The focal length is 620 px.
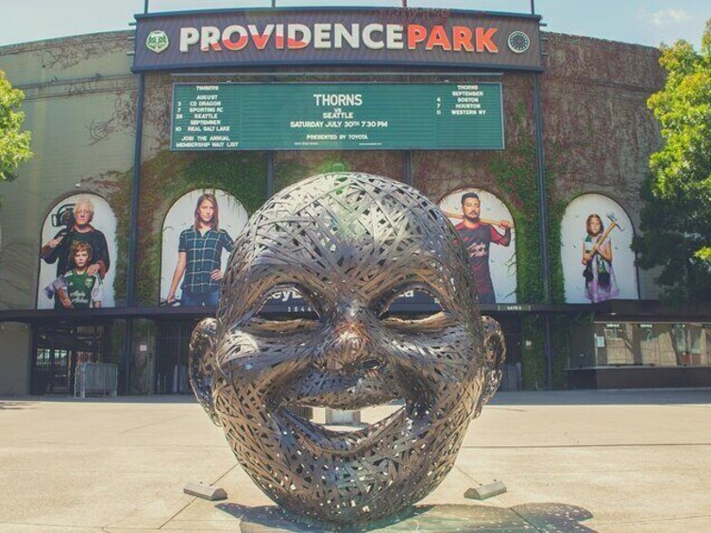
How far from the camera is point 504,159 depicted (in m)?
24.0

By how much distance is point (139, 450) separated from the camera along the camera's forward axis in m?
7.21

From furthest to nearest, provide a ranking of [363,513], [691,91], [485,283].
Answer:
[485,283]
[691,91]
[363,513]

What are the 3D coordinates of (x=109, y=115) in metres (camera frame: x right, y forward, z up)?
(-9.51, 23.92, 5.83)

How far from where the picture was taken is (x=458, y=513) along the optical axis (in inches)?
153

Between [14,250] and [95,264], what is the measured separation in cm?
351

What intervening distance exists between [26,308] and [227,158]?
9.17m

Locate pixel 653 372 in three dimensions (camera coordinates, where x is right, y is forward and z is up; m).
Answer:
(10.93, 22.95, -3.88)

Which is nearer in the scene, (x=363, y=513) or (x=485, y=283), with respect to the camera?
(x=363, y=513)

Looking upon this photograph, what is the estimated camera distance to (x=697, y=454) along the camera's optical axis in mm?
6675

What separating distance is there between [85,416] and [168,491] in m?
8.39

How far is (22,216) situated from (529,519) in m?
24.6

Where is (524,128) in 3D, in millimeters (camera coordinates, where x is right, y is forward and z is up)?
(6613, 24452, 5397)

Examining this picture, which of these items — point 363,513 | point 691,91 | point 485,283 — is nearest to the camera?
point 363,513

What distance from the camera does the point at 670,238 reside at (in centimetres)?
2169

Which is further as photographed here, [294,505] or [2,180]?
[2,180]

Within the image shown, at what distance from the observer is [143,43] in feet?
76.5

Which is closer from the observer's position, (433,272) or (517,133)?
(433,272)

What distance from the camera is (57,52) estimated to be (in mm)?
24553

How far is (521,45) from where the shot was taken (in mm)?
23886

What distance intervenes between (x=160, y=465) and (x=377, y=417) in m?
5.65

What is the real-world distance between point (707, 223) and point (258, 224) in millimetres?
21437

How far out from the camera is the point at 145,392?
72.8 feet
